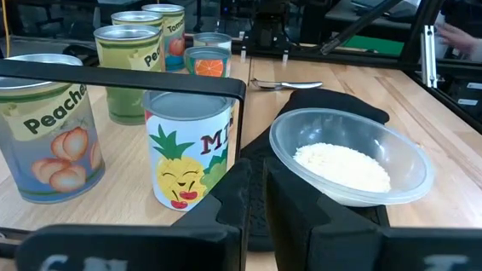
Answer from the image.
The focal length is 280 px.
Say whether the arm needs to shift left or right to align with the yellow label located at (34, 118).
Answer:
Left
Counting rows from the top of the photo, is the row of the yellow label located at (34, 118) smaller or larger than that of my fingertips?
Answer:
Smaller
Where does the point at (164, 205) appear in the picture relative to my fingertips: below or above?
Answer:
Below
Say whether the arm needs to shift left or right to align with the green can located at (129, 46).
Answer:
Left
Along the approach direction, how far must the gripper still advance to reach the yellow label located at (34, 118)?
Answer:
7.2 centimeters
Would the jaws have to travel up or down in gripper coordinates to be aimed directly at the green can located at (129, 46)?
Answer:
Up
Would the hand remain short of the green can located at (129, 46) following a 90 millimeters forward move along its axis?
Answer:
Yes
